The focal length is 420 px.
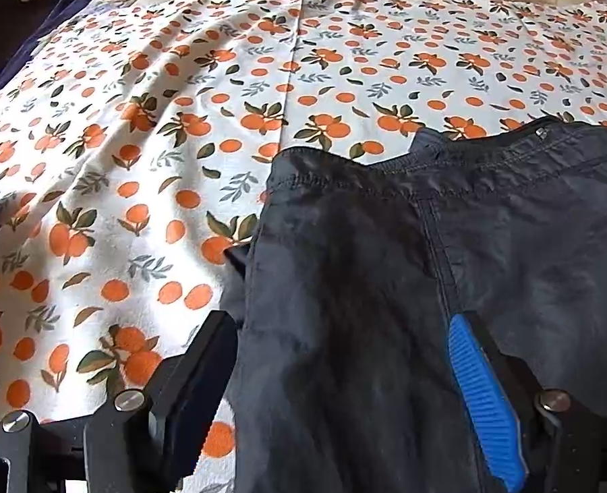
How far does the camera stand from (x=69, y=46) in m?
0.587

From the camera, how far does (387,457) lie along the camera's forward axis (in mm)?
142

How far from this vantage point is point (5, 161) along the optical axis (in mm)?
382

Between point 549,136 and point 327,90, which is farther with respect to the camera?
point 327,90

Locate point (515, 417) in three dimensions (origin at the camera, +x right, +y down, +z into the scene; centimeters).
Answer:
(4.0, 3.4, 6.8)

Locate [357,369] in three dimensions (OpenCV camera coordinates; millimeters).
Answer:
(22, 51, 167)

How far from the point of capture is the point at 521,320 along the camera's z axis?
0.182 meters

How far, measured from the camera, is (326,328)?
0.579 feet

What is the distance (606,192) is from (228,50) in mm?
466

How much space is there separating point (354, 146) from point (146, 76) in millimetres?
259

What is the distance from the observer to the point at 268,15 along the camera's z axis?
1.841 ft

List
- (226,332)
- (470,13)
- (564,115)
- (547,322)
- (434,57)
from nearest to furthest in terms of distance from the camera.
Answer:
(226,332)
(547,322)
(564,115)
(434,57)
(470,13)

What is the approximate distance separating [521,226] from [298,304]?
151mm

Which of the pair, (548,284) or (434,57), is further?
(434,57)

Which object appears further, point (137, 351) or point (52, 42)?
point (52, 42)

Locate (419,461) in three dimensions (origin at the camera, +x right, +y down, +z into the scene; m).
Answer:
(0.042, 0.084, 0.140)

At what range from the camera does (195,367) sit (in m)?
0.091

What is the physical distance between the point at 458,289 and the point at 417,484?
0.103 metres

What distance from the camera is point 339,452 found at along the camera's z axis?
0.475 ft

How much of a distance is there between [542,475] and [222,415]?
0.590 feet

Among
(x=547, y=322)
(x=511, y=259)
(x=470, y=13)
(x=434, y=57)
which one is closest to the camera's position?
(x=547, y=322)

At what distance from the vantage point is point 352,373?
0.166 metres

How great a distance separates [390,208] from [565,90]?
1.256ft
